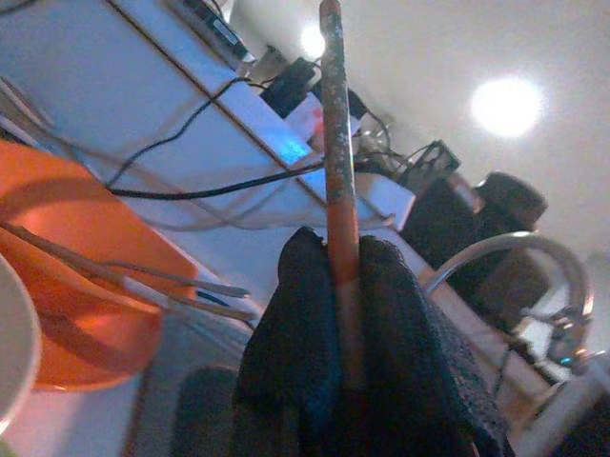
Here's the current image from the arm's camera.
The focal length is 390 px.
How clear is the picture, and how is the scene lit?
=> It is rather soft and grainy, with bright round ceiling lights and a bluish cast on the wall.
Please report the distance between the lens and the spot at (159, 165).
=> 17 inches.
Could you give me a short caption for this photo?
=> A dark gripper holds a thin stick upright beside an orange container in a tilted indoor view.
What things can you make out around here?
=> A thin stick held in dark gripper fingers, an orange container, more thin sticks, a pale rim at the left edge, cables, a curved metallic pipe and some dark items on a ledge.
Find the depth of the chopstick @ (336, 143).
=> 4 inches.
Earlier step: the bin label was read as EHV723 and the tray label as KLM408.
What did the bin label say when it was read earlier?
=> EHV723
